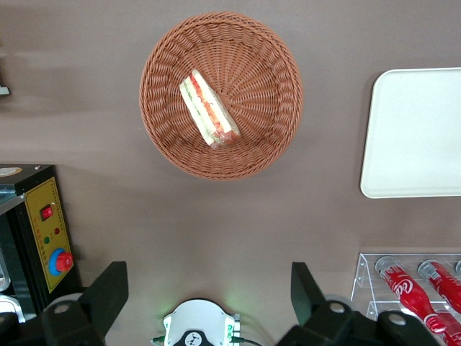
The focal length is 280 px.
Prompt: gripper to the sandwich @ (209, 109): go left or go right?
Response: Left

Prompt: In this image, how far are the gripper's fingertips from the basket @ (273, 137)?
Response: Around 412 millimetres

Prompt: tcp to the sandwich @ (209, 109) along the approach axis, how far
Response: Around 322 millimetres

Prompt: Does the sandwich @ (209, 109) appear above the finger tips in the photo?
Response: Yes

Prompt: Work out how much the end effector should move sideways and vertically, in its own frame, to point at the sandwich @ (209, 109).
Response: 24 millimetres left and 111 millimetres up

